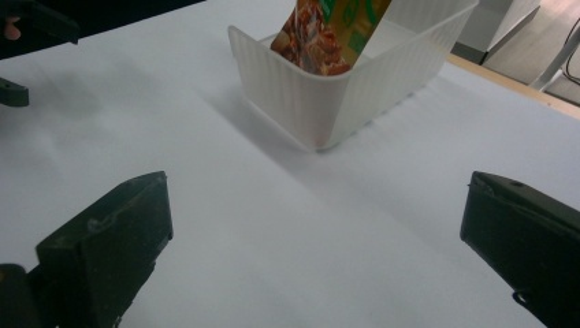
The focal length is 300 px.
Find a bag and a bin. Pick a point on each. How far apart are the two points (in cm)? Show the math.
Bag: pixel (327, 32), depth ≈ 24.3 cm
Bin: pixel (328, 103), depth ≈ 22.8 cm
Gap across the image ≈ 6.2 cm
Depth gap = 24.3 - 22.8 = 1.5 cm
Straight-line distance = √(gap across the image² + depth gap²) = √(6.2² + 1.5²) = 6.4 cm
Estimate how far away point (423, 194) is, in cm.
25.6
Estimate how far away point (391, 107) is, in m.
0.33
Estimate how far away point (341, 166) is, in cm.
27.7
